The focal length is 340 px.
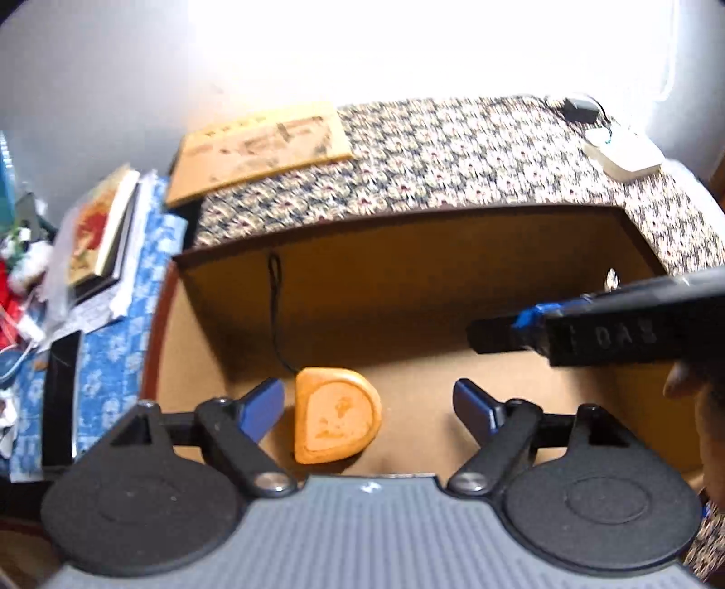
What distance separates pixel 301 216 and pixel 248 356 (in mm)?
164

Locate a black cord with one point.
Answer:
(273, 307)

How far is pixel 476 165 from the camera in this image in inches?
15.16

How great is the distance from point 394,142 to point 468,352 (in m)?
0.304

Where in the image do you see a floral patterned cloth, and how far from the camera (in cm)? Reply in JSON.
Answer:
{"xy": [476, 158], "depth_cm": 39.5}

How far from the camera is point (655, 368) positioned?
0.175 metres

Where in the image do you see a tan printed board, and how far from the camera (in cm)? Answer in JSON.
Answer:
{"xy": [260, 150], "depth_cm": 40.2}

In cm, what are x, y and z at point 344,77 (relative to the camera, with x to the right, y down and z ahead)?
(-4.5, -35.1, 44.5)

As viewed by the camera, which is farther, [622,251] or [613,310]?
[622,251]

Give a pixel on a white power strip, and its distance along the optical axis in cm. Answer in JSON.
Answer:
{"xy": [627, 154], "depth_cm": 36.5}

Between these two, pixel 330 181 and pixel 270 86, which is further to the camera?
pixel 270 86

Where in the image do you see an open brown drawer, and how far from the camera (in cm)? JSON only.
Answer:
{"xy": [407, 290], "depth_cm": 24.2}

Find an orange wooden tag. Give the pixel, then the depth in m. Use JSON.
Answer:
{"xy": [336, 414], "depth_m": 0.206}

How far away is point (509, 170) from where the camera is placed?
0.380 metres

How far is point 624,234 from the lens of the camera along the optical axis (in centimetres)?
19.7

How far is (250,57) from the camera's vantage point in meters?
0.379

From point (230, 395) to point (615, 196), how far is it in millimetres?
502

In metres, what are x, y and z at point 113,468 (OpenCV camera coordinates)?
(-0.056, 0.036, 0.050)

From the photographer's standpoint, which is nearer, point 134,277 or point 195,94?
point 134,277

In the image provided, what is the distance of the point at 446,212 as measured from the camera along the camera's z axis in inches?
7.38

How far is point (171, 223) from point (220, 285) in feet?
0.827

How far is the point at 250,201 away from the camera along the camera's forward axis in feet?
1.192

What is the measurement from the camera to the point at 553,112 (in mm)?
482
